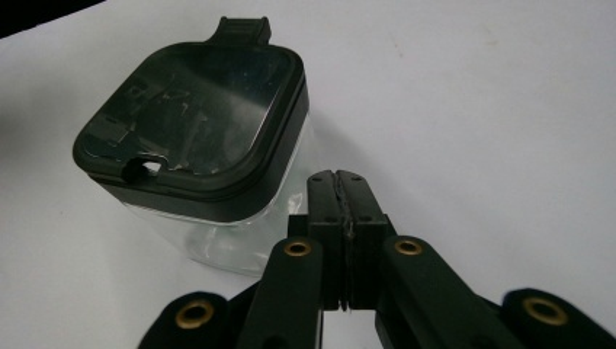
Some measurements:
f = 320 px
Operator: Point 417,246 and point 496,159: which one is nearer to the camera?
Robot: The closer one is point 417,246.
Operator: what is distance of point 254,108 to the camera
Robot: 10.8 centimeters, roughly.
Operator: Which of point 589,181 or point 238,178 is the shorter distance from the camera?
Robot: It's point 238,178.
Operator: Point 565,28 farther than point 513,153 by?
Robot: Roughly 6.0 centimeters farther from the camera.
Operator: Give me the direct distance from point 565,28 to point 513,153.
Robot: roughly 14.4 centimeters
